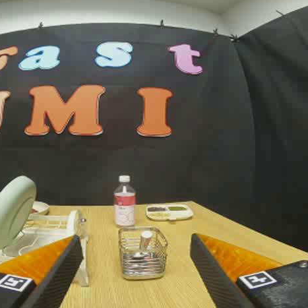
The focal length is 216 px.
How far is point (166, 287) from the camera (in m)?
0.28
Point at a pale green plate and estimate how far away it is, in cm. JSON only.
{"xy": [9, 212], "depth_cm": 29.0}
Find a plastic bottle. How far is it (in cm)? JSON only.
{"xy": [124, 201], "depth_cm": 58.9}
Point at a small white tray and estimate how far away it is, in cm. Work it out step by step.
Position in the image: (169, 212)
Edge pixels: (145, 212), (193, 212)
Apparent span = 193 − 145 = 48 px
Physical span ≈ 16.7 cm
Depth = focal length × physical span ÷ apparent span = 216 × 16.7 ÷ 48 = 75.1 cm
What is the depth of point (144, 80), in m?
0.93
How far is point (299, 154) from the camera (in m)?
0.72
